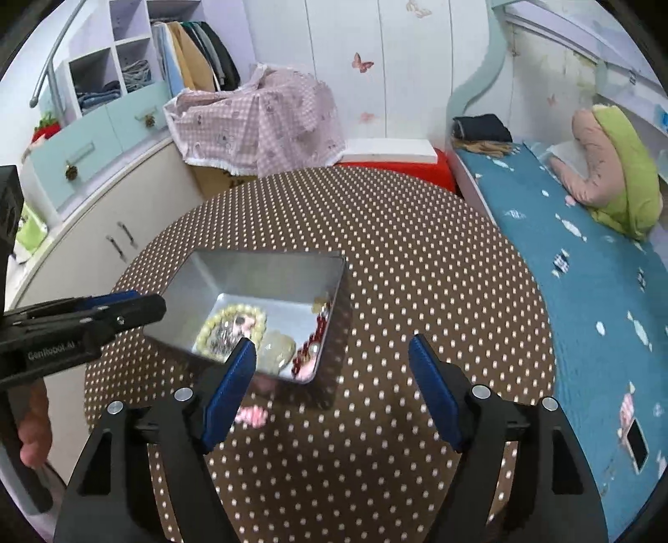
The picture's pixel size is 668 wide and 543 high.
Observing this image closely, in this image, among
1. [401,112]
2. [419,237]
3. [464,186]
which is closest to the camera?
[419,237]

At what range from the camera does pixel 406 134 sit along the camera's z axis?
1.394m

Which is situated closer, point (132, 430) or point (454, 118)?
point (132, 430)

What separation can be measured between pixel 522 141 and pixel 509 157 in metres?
0.358

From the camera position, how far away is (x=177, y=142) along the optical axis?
85.3 centimetres

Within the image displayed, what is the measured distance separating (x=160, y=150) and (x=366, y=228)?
3.349 feet

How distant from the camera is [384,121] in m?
1.363

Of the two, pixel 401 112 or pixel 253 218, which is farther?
pixel 401 112

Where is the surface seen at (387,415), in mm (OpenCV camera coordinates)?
(42, 99, 164)

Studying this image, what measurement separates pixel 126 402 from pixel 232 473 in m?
0.145

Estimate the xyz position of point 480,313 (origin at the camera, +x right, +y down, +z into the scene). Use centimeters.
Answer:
(13.9, 3.2, 20.6)

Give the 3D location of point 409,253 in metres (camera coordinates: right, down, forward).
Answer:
(0.087, -0.026, 0.269)

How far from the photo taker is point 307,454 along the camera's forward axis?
152 millimetres

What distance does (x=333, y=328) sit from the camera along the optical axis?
0.518 feet

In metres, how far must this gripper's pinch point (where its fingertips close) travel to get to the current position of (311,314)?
0.102

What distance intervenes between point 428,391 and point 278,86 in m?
1.152

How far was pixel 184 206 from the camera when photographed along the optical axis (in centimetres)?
101.4

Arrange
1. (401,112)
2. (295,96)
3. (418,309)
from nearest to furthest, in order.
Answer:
(418,309) < (295,96) < (401,112)

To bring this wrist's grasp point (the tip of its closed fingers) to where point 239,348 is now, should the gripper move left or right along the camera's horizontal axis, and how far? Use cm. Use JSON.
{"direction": "left", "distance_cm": 3.9}

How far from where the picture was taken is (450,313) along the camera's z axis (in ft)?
0.699

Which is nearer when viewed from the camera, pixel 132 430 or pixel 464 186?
pixel 132 430

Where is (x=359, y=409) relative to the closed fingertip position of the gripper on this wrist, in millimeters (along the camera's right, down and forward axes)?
(21, 59, 41)

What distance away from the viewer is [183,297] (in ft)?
0.670

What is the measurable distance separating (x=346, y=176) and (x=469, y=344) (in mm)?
328

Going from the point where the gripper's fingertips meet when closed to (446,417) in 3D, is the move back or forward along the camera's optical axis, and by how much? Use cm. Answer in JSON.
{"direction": "back", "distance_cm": 6.1}

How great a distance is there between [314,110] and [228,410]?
4.288 feet

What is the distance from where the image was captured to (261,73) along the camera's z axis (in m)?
1.089
